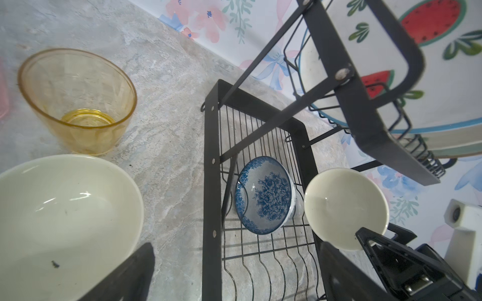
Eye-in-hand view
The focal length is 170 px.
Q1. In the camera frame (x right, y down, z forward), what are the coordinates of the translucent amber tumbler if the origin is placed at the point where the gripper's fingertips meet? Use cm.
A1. (-20.2, -10.7, 13.5)

